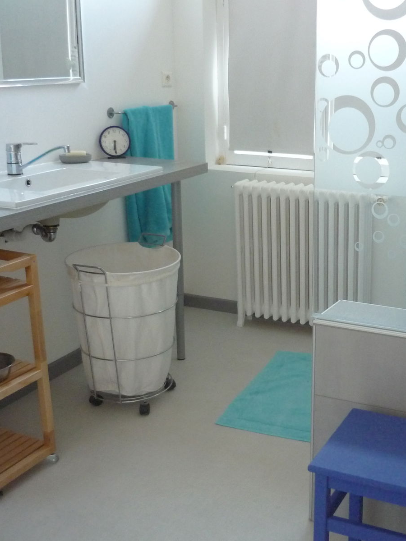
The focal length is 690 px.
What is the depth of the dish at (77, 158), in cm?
288.6
